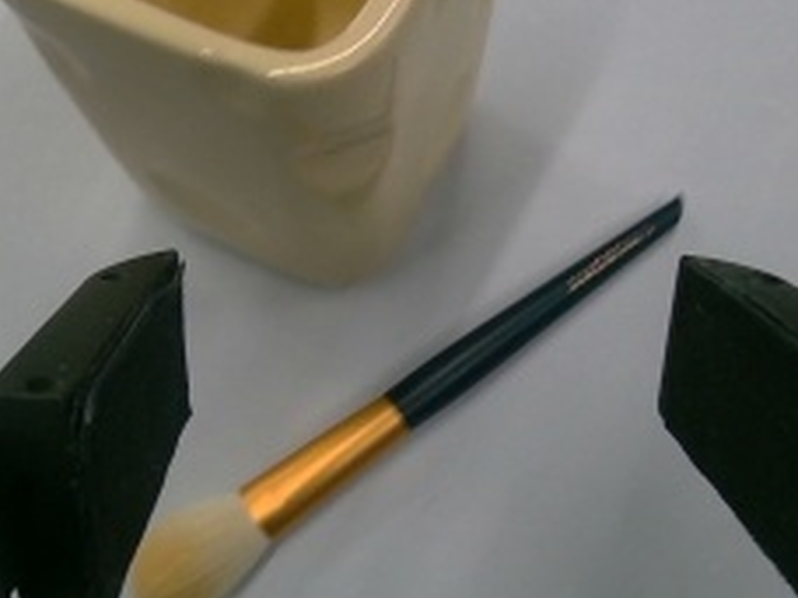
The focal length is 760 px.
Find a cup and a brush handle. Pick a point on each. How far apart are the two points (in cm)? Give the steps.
Cup: pixel (253, 8), depth ≈ 22.3 cm
Brush handle: pixel (477, 354), depth ≈ 21.0 cm
Gap across the image ≈ 11.9 cm
Depth gap = 22.3 - 21.0 = 1.3 cm
Total distance = sqrt(gap across the image^2 + depth gap^2) = sqrt(11.9^2 + 1.3^2) = 12.0 cm
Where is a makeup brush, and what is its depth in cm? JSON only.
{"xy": [204, 550], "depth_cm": 19.4}
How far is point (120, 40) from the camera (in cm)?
12.6
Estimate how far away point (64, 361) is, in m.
0.079
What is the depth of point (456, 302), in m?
0.221
